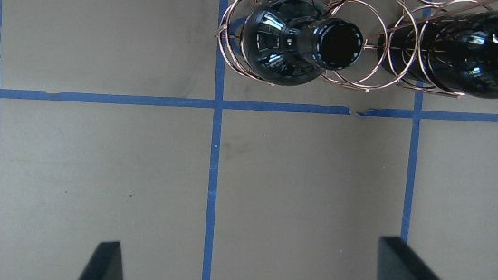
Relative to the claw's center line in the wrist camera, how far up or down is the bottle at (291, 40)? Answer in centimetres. Up: 8.3 cm
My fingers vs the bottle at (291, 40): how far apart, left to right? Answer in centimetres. Right: 3.8 cm
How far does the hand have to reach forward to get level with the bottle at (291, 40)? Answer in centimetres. 13.1 cm
